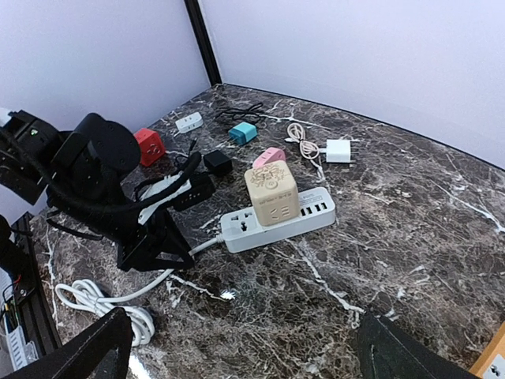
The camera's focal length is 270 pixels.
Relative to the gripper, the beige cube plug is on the right.
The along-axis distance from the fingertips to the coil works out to 17.0 cm.
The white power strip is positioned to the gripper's right.
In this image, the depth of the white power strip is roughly 35.8 cm.
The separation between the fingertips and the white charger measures 39.6 cm.
